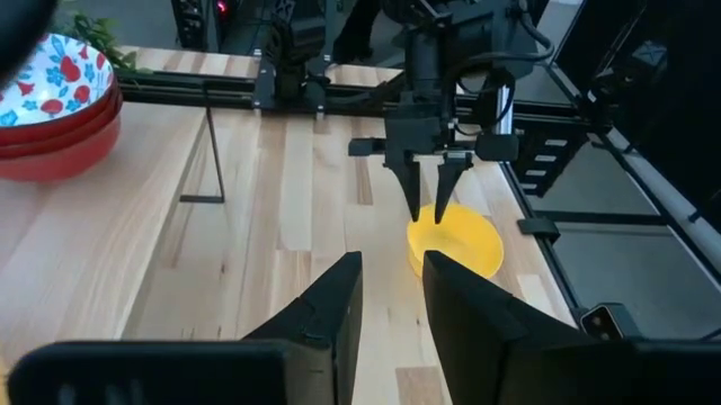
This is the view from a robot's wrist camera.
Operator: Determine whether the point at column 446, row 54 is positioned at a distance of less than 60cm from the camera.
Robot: yes
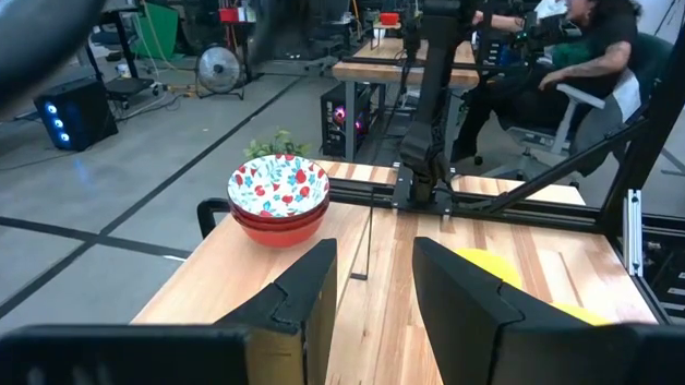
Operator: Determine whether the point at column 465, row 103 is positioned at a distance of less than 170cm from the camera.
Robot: no
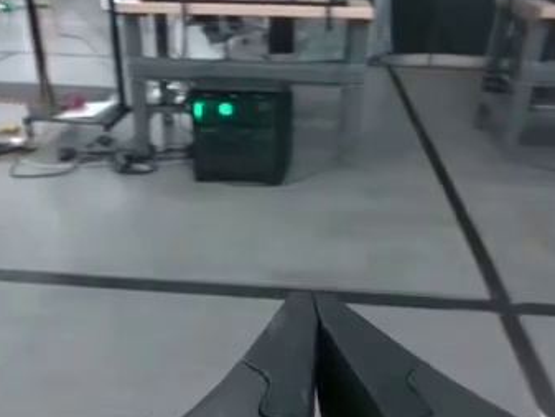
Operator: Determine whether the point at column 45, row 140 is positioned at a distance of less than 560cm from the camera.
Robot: yes
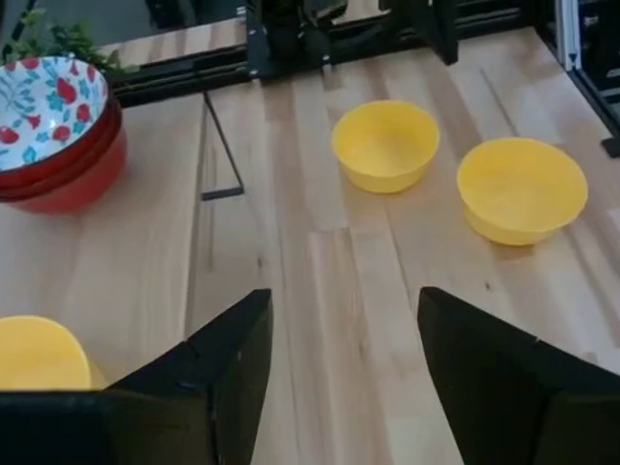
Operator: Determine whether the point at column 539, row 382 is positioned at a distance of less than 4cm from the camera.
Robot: no
